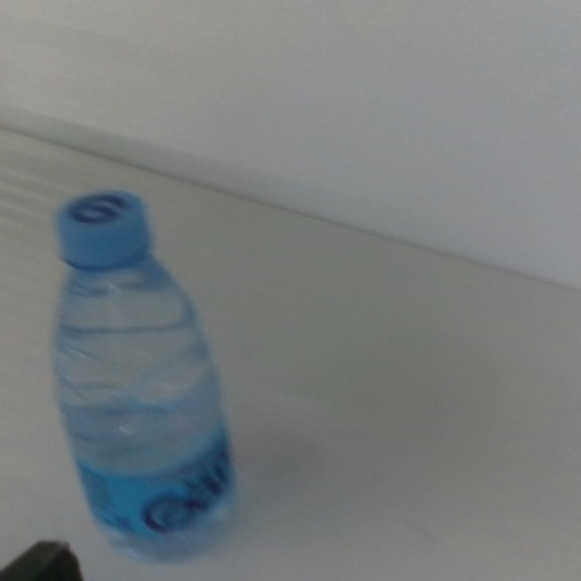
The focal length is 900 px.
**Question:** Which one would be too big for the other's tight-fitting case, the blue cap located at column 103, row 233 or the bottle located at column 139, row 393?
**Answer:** The bottle.

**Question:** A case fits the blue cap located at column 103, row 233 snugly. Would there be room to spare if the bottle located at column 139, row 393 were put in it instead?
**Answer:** No.

